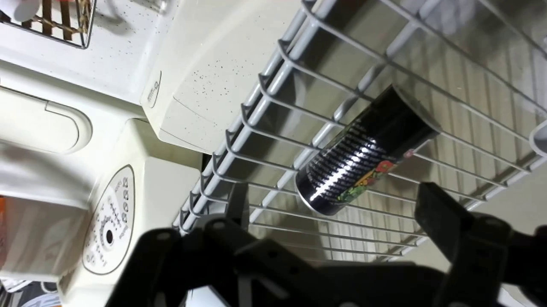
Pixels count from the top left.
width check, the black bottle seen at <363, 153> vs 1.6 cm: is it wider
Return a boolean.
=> true
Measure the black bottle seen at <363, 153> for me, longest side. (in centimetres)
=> 9.4 cm
